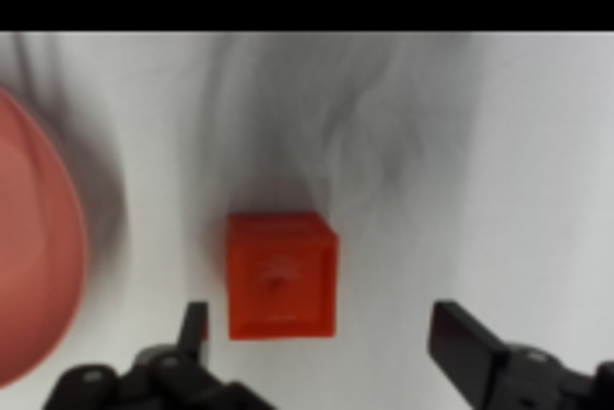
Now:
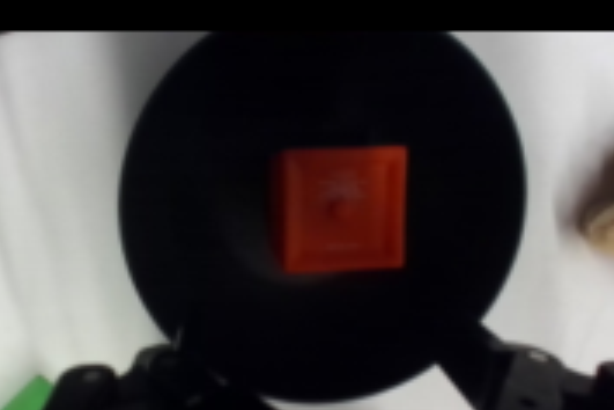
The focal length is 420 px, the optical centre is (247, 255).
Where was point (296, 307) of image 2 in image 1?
out of view
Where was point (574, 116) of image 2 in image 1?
out of view
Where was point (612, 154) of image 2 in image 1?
out of view
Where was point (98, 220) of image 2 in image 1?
out of view
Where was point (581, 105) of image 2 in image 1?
out of view
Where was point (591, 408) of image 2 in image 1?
on the gripper
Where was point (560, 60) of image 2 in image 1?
out of view
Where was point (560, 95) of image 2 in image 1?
out of view
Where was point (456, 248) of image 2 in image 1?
out of view
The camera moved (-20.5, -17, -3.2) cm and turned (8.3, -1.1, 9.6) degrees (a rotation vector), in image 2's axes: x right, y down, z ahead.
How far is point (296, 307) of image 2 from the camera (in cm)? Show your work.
Same point in image 1: out of view, so can't triangulate
Depth ≈ 23.9 cm
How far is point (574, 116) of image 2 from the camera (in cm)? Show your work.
Same point in image 1: out of view, so can't triangulate
Depth ≈ 23.7 cm
